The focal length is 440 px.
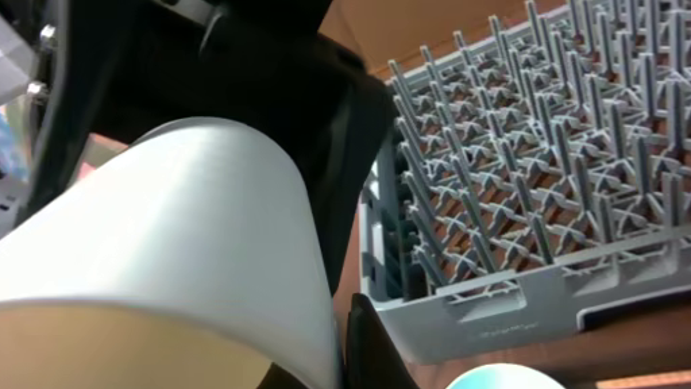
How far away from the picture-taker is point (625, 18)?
58.8 centimetres

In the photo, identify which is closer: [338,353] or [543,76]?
[338,353]

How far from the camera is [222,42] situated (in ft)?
0.460

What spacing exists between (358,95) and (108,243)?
0.105 metres

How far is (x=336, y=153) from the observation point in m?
0.145

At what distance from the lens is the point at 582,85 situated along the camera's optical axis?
558mm

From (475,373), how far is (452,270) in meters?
0.141

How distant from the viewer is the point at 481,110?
24.65 inches

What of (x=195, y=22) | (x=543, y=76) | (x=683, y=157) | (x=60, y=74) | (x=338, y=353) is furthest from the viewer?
(x=543, y=76)

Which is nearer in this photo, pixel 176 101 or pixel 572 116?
pixel 176 101

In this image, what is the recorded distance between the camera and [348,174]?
139mm

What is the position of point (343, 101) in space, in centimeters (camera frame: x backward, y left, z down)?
(-15.5, 0.1, -3.3)

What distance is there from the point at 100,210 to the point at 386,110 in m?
0.107

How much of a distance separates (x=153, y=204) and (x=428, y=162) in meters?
0.550

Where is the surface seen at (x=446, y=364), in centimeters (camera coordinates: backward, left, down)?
(-43.3, -9.6, 16.3)

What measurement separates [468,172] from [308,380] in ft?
1.729

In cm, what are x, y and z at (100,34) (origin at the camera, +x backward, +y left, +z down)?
(-10.9, 6.4, -4.2)

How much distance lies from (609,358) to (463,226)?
0.624 feet

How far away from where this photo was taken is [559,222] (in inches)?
18.61

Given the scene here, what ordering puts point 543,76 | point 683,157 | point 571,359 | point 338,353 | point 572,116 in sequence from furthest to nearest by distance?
point 543,76 > point 572,116 > point 683,157 > point 571,359 > point 338,353

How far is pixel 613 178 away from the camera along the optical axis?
45.9 centimetres

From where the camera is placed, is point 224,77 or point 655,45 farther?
point 655,45

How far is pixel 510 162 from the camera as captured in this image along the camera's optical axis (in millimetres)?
534
